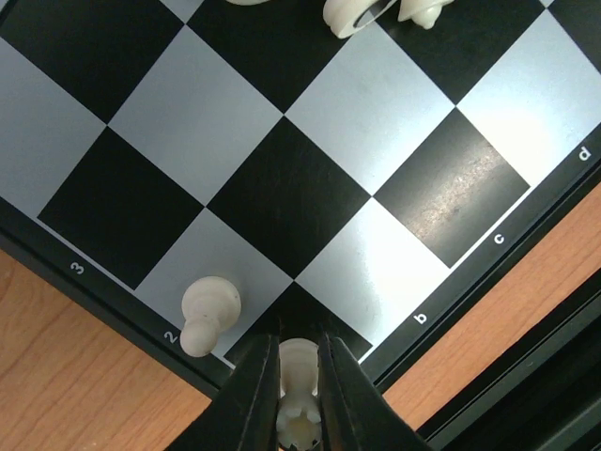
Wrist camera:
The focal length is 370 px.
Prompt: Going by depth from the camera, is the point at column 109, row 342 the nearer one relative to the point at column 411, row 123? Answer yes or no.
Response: no

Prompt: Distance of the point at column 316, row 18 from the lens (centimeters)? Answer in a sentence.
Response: It's about 9 cm away.

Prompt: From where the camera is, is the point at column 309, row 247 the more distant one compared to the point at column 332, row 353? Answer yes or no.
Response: yes

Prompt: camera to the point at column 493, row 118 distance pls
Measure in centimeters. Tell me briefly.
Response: Maybe 10 cm.

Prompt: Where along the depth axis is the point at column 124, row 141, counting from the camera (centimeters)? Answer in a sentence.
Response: It's about 9 cm away.

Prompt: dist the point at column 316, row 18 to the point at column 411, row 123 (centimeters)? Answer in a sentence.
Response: The distance is about 4 cm.

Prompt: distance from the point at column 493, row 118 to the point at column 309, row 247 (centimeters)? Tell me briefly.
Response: Close to 6 cm.

